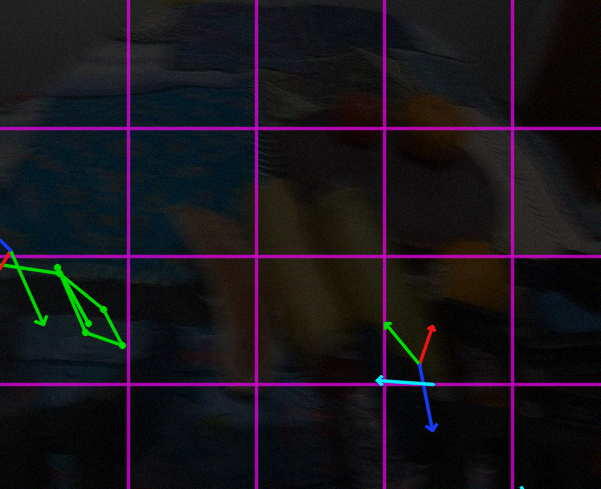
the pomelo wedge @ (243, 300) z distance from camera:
14.7 cm.
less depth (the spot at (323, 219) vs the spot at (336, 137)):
The spot at (323, 219).
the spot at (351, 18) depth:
47.8 cm.
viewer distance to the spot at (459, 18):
121.8 cm.
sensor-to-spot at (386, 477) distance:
12.5 cm.
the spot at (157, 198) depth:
21.0 cm.
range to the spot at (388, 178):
25.6 cm.
